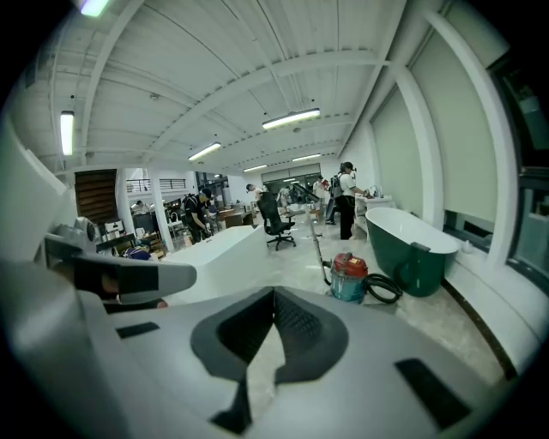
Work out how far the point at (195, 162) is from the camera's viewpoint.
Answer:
4.15 m
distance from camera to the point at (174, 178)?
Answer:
4.72 m
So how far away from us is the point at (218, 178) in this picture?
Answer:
5.28 m
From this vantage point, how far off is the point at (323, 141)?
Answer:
4.51 m
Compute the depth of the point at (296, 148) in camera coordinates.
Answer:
4.86 m
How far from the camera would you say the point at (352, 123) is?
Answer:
2.69 m
